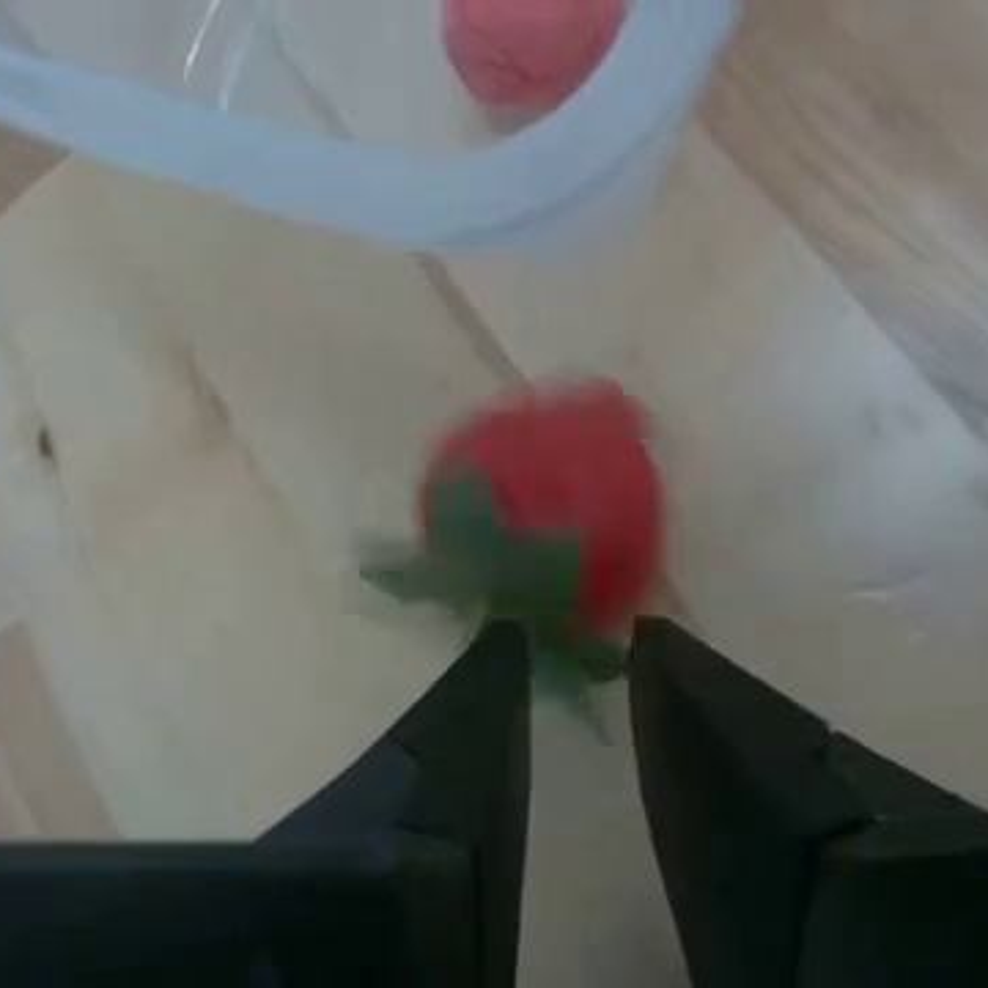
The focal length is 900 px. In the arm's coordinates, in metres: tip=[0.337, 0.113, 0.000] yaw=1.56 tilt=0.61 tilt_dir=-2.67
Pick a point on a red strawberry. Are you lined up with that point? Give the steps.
Red strawberry: pixel (550, 509)
Spot straight below the gripper: (600, 652)
Offset right in the image ≈ -0.005 m
Offset up in the image ≈ 0.019 m
Image right, in the arm's axes = (cos(yaw), sin(yaw)) = (cos(1.56), sin(1.56)) = (0.011, 1.000)
Image up, in the arm's axes = (-sin(yaw), cos(yaw)) = (-1.000, 0.011)
Move = offset right × image right + offset up × image up = -0.005 × (0.011, 1.000) + 0.019 × (-1.000, 0.011) = (-0.019, -0.005) m
Target = tip + move = (0.337, 0.113) + (-0.019, -0.005) = (0.318, 0.108) m
Length of the move = √((-0.019)² + (-0.005)²) = 0.01965 m
Lined up (within 0.02 m)? 0.01965 < 0.02, so yes
